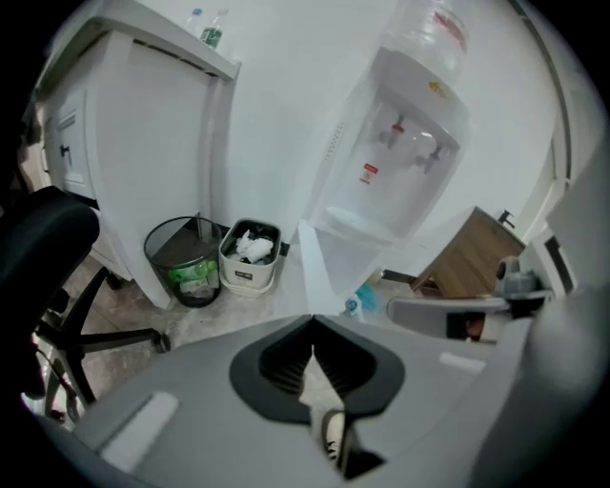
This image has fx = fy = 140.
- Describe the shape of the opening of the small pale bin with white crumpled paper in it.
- A rounded rectangle
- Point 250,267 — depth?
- 425 millimeters
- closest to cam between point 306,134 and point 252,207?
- Point 306,134
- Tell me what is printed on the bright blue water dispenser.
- The water dispenser is white rather than bright blue, and it has a small red label on its front.
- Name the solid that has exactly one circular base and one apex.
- A cone
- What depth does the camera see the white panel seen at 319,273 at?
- 239 millimeters
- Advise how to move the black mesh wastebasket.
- Grip it by the rim and keep it upright so the rubbish inside doesn't spill.
